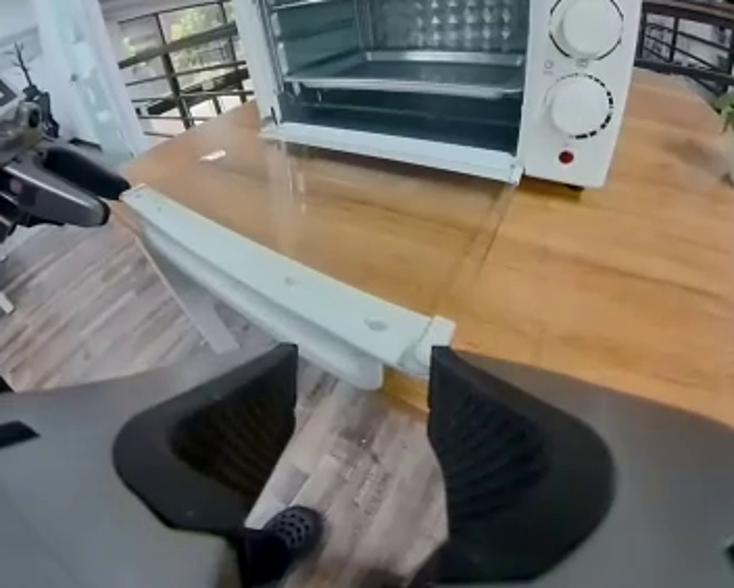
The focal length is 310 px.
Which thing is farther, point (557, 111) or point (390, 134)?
point (390, 134)

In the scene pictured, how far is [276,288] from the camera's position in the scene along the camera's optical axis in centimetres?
16.9

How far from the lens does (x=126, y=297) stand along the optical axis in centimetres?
133.7

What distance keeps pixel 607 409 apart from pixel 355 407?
0.954 metres

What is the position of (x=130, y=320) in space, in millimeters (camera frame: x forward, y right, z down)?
(1243, -1028, 173)

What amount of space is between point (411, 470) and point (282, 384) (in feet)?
2.845

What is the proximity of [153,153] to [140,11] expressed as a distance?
5.606m

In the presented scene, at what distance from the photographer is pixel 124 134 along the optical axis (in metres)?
2.225

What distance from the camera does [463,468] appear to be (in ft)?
0.312

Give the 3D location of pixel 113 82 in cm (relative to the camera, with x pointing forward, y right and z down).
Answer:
(187.4, -227.6, -166.0)

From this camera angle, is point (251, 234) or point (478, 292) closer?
point (478, 292)

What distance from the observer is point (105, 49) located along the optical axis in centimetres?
165.0

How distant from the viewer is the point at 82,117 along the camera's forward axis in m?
2.535

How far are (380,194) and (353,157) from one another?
3.66 inches

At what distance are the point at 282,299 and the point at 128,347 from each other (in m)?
1.371

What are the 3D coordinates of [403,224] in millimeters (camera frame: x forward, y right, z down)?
(268, 32, -60)

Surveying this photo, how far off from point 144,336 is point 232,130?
1.075 metres

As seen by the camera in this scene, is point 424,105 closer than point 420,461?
Yes

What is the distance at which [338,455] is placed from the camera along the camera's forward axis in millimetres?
879

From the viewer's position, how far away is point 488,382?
85 mm

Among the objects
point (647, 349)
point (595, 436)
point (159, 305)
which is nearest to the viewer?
point (595, 436)

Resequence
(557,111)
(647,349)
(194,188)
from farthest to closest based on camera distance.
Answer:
(194,188) > (557,111) > (647,349)

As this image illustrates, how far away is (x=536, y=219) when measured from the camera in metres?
0.251
